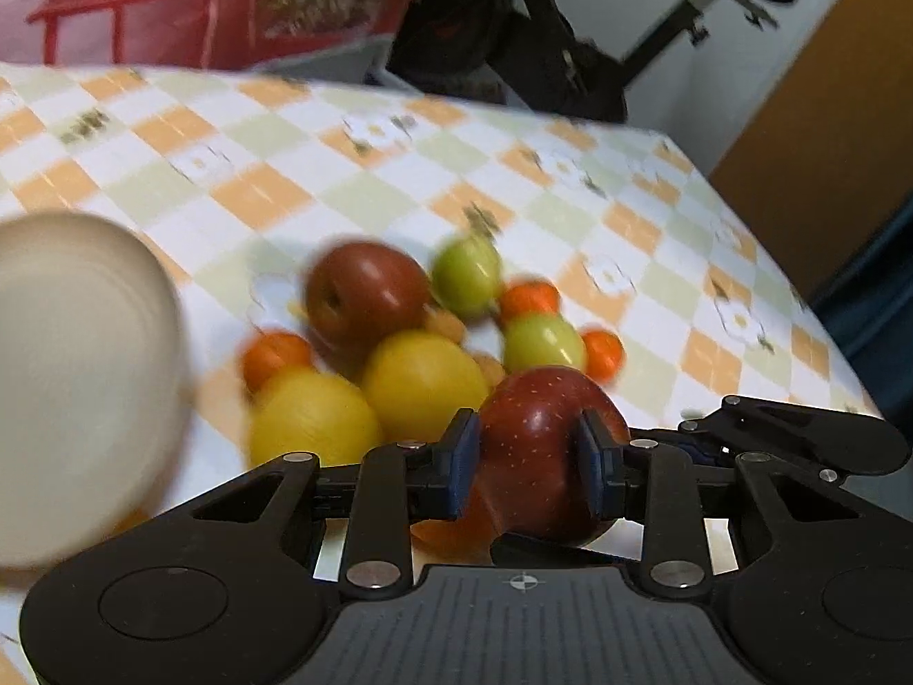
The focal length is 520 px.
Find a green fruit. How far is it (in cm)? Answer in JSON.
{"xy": [537, 340], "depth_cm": 26.7}
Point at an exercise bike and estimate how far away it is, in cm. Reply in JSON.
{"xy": [464, 22], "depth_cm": 124.2}
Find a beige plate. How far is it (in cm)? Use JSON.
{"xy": [85, 346], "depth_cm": 18.6}
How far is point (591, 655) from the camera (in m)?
0.047
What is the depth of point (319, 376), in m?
0.188
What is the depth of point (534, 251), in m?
0.381
